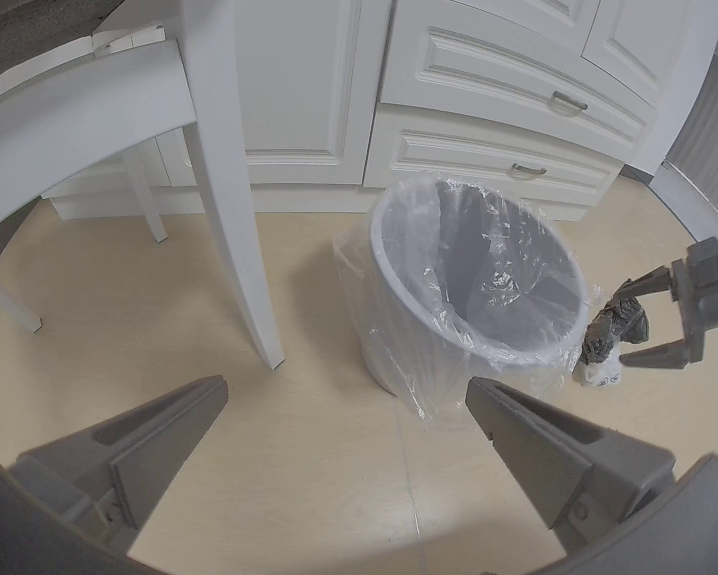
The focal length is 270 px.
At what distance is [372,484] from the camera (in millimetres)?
311

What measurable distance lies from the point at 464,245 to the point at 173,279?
491mm

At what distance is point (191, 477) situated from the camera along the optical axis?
270mm

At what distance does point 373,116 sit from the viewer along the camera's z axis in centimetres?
40.5

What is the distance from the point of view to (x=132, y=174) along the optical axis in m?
0.33

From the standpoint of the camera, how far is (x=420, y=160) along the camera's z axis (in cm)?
49.1

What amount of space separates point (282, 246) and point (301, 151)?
18.8 centimetres

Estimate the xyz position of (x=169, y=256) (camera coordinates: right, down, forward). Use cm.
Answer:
(-37.7, -5.2, 45.1)

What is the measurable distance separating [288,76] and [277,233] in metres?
0.30

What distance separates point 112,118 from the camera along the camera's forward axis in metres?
0.06

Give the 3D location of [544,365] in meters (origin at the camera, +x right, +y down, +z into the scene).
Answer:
(0.138, 0.062, 0.175)

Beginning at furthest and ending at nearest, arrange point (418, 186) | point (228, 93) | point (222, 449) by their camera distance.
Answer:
point (222, 449)
point (418, 186)
point (228, 93)

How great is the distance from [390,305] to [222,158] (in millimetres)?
153

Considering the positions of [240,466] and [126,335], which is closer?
[240,466]

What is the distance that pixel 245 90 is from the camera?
0.33 m

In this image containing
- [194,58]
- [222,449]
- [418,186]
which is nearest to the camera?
[194,58]

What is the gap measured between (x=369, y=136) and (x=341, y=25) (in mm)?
200

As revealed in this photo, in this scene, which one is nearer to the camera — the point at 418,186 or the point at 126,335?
the point at 418,186

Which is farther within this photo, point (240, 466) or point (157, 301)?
point (157, 301)

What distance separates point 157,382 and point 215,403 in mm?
354

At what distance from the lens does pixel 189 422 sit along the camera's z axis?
7.1 cm

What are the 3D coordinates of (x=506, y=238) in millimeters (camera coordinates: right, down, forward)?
(179, -55, 296)

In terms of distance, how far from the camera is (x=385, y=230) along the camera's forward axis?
241mm
